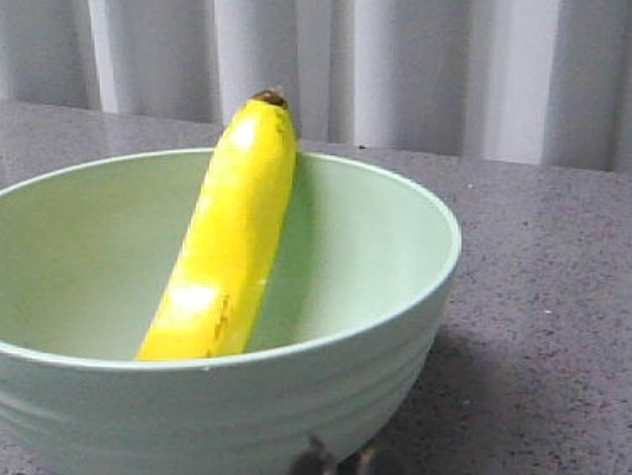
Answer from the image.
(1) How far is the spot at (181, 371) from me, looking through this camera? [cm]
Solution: 23.0
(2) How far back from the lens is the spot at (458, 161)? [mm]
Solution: 689
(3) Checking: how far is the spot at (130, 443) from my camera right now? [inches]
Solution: 9.8
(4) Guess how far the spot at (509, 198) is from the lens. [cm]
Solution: 61.0
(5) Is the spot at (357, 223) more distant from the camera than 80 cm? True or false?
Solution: false
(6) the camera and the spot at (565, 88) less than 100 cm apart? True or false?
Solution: true
